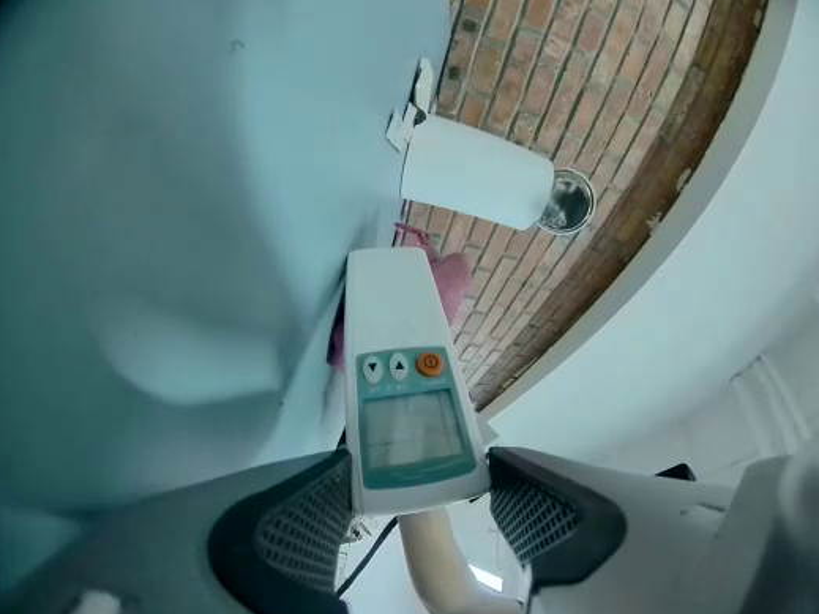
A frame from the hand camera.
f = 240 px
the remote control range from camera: 10.0 cm
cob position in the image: can't see any cob
